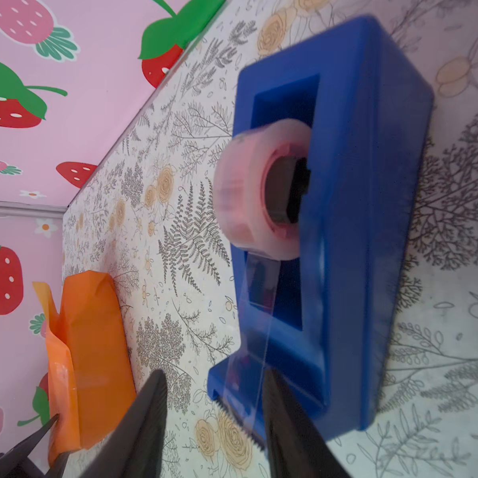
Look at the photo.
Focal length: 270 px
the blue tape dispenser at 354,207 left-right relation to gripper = right
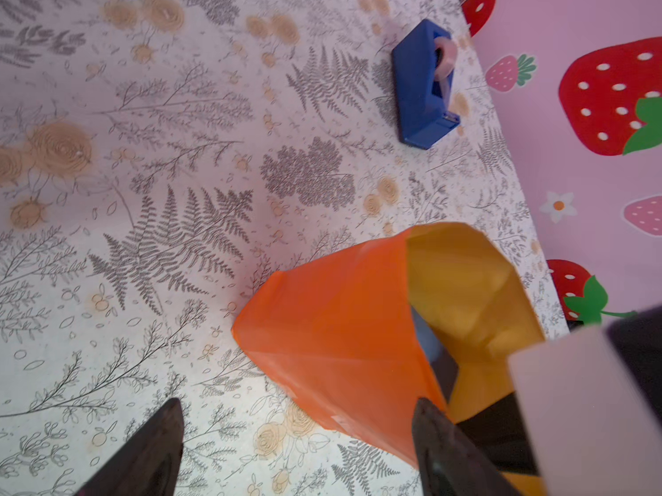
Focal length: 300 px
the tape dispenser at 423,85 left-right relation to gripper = right
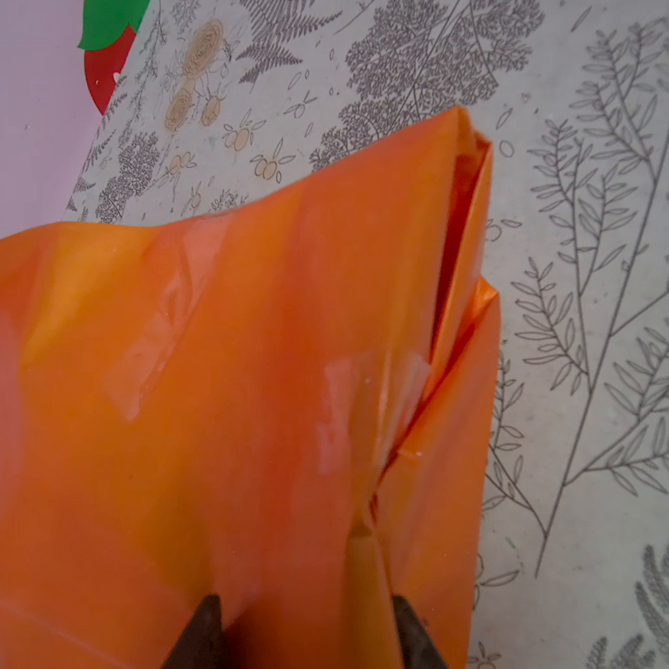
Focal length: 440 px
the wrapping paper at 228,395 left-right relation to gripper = left
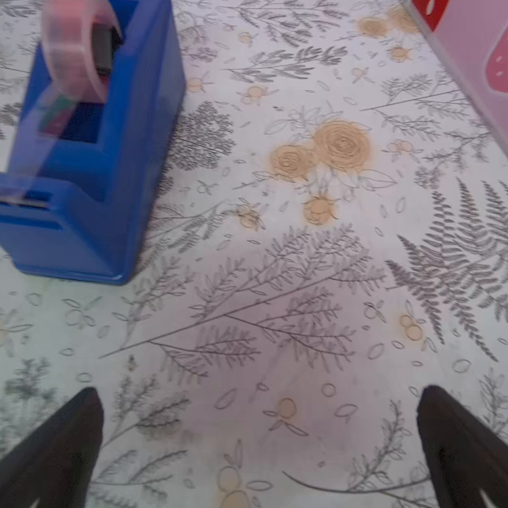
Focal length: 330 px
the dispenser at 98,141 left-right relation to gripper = left
